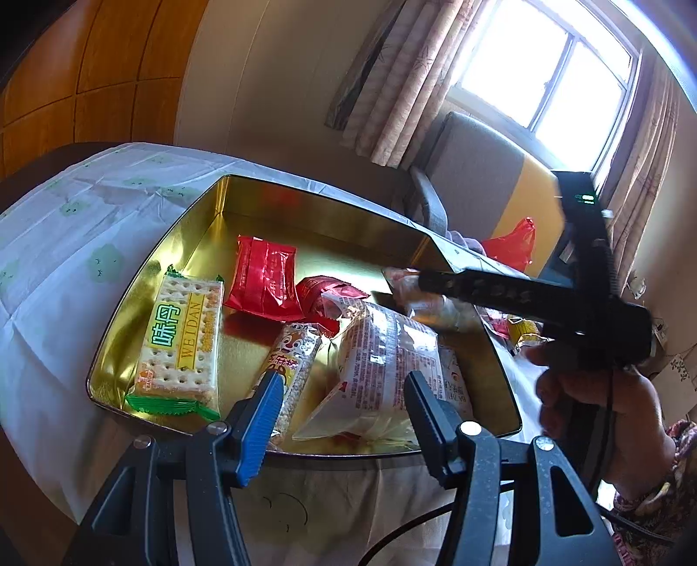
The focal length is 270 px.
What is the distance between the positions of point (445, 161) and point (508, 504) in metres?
1.117

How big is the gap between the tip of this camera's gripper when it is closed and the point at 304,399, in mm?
44

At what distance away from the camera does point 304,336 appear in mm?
176

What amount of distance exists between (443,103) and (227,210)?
3.825ft

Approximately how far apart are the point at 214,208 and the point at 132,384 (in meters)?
0.211

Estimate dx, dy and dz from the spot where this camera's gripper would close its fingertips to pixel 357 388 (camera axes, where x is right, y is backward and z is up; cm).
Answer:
(0.8, -0.9, -1.1)

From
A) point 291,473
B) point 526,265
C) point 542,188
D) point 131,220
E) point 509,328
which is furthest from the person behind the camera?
point 542,188

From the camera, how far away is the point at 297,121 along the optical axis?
1113 millimetres

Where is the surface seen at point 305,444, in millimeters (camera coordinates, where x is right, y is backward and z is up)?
(-23, -148, -86)

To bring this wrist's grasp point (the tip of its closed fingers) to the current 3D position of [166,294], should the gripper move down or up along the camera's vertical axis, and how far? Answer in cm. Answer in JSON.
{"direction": "up", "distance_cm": 4.1}

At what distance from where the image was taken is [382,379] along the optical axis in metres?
0.146

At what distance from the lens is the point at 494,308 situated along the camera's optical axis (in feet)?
0.419

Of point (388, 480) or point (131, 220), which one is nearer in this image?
point (388, 480)

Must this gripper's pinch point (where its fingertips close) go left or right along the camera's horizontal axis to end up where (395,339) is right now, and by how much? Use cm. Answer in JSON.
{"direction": "right", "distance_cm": 3.4}

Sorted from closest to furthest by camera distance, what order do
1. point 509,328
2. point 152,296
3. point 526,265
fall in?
point 152,296 < point 509,328 < point 526,265

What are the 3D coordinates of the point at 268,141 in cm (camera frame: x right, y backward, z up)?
(-39.4, -119.8, 86.4)

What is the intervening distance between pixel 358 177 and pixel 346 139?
0.298 metres

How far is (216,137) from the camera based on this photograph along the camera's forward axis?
119.9cm

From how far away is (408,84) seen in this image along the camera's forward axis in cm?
73.0

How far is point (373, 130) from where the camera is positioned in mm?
889

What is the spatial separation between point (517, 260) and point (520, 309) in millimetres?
745

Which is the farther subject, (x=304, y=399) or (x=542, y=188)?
(x=542, y=188)

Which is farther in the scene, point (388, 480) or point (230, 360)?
point (230, 360)

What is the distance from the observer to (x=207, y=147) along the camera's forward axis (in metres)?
1.245

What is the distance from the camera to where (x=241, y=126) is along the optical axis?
3.782 feet

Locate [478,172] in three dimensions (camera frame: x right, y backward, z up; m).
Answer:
(0.571, -0.924, 0.553)

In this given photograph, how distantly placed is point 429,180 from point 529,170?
51.2cm
